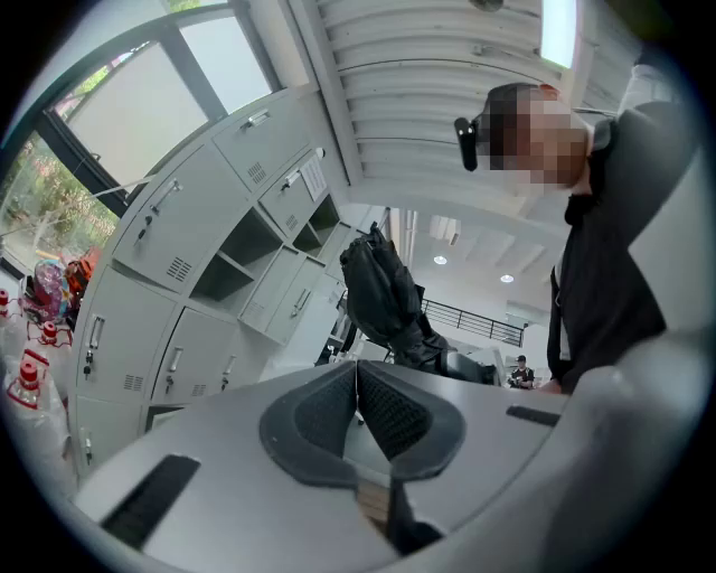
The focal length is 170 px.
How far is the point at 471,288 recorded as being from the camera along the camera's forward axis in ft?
18.123

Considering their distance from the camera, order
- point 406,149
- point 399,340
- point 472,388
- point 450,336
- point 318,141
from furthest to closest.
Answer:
point 450,336
point 406,149
point 318,141
point 399,340
point 472,388

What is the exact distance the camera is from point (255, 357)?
0.811 m

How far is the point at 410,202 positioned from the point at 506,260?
14.988ft

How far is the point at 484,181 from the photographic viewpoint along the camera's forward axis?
4.328 ft

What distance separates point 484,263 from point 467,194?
14.335ft

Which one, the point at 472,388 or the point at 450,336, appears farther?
the point at 450,336

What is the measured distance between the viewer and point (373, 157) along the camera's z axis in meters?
1.641

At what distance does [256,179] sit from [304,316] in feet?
2.730

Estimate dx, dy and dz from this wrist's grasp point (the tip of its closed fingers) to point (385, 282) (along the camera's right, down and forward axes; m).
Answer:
(0.026, -0.055, 0.089)

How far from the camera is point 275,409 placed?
55 millimetres

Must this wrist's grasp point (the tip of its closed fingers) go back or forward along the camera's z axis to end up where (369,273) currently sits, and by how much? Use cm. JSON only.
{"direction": "forward", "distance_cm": 9.3}

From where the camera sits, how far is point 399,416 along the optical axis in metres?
0.068

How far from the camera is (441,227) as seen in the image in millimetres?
4455

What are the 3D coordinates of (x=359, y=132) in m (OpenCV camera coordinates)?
(0.028, -1.585, 1.412)

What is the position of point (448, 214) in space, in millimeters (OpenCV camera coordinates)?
(994, -764, 1636)

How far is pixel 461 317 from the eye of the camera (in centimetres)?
544.4

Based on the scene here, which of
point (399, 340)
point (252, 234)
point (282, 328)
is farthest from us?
point (252, 234)

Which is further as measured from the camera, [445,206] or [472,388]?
[445,206]

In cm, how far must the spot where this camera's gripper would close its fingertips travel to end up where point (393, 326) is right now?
9.3

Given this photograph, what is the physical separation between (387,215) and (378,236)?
15.227 feet

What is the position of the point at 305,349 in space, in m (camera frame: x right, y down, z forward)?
(-0.386, 0.497, 1.200)

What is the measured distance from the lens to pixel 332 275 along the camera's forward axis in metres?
1.075

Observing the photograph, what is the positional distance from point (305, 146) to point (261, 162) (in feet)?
0.950

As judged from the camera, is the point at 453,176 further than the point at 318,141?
Yes

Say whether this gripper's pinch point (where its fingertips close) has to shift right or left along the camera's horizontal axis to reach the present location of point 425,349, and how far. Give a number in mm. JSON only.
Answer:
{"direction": "right", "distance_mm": 74}

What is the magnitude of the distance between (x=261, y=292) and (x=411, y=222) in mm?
4790
